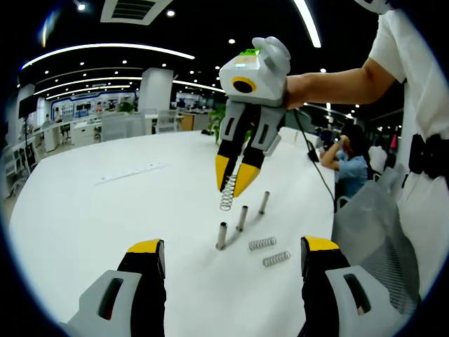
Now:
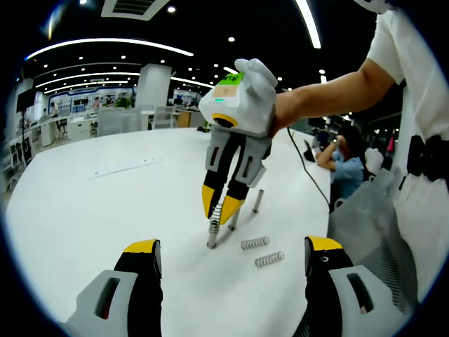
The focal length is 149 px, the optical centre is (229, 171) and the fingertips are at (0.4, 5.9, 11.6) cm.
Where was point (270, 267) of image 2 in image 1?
[277, 266]
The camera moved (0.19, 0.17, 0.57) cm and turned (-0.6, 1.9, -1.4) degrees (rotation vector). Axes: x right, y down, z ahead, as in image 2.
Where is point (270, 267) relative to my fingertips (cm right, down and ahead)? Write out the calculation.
In image 1: (277, 266)
Lens distortion: too large to triangulate
Depth ≈ 20.6 cm
Right of the camera ≈ 6.8 cm
Down from the camera ≈ 16.1 cm
From the fingertips = (right, down, depth) - fingertips = (6.8, 16.1, 20.6) - (0.4, 5.9, 11.6) = (6.4, 10.2, 9.0) cm
Between the fingers? no
